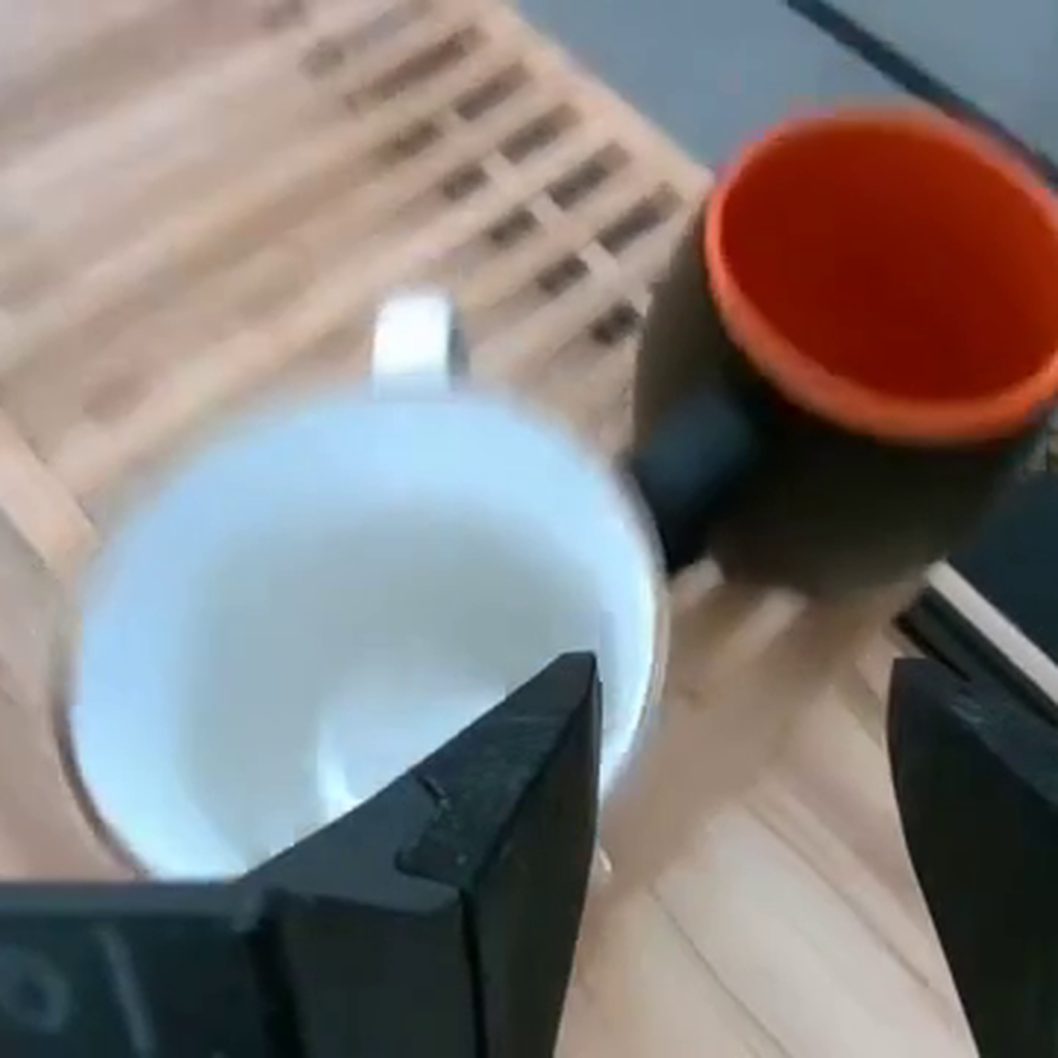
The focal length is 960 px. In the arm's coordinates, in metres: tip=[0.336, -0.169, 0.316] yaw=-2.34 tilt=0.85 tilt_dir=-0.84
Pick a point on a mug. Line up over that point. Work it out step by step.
Mug: pixel (871, 304)
Spot straight below the gripper: (625, 943)
Offset right in the picture ≈ 0.047 m
Offset up in the picture ≈ 0.128 m
Picture right, in the arm's axes = (cos(yaw), sin(yaw)) = (cos(-2.34), sin(-2.34)) = (-0.696, -0.718)
Picture up, in the arm's axes = (-sin(yaw), cos(yaw)) = (0.718, -0.696)
Move = offset right × picture right + offset up × picture up = 0.047 × (-0.696, -0.718) + 0.128 × (0.718, -0.696) = (0.059, -0.123) m
Goal = tip + move = (0.336, -0.169) + (0.059, -0.123) = (0.395, -0.292) m
Length of the move = √(0.059² + (-0.123)²) = 0.136 m
Lined up before the move (within 0.02 m)? 0.136 ≥ 0.02, so no
